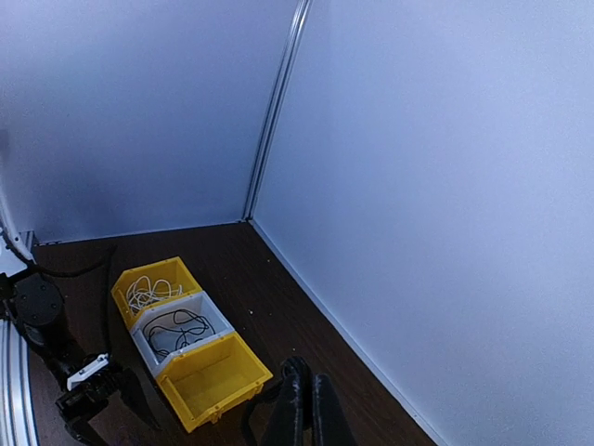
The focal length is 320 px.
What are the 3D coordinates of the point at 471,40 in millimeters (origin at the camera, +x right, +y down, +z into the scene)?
(305, -324, 445)

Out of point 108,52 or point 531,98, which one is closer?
point 531,98

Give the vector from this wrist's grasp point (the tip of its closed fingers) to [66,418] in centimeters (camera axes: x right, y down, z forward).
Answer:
(-26.0, 16.2, 13.8)

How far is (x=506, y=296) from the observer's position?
1.492 feet

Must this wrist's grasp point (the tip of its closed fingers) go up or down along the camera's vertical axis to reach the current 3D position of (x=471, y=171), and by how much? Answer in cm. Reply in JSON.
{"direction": "up", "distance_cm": 14.1}

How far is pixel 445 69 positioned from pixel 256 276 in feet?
2.25

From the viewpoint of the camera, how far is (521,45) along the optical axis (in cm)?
37.5

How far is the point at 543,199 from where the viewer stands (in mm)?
394

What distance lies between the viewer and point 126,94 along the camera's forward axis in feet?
2.15

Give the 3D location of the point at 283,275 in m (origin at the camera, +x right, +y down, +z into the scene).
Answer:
(-0.051, 0.154, 0.884)

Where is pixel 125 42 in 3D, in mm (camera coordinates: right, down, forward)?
(-413, -419, 578)

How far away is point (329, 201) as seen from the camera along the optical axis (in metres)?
0.79

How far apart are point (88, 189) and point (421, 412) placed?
3.330 ft

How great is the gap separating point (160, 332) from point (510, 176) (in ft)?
2.39

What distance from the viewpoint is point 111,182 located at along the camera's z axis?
760mm

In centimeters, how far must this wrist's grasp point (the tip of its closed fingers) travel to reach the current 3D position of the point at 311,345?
65.3

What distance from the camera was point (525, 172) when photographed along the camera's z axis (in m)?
0.41

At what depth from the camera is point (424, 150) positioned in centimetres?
56.4

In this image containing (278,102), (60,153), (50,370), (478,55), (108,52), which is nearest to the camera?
(50,370)

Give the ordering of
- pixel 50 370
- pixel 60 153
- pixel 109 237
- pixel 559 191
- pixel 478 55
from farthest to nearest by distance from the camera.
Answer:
pixel 109 237 > pixel 60 153 > pixel 478 55 > pixel 559 191 > pixel 50 370

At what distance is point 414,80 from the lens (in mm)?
557

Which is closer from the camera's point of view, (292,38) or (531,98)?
(531,98)

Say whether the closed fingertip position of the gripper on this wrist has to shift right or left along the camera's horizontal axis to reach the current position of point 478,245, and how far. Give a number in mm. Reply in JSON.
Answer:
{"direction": "right", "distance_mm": 310}

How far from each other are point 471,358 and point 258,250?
2.165 ft

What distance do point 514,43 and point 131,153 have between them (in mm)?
901

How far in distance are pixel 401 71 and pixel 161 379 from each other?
750 millimetres

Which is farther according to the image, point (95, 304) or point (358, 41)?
point (358, 41)
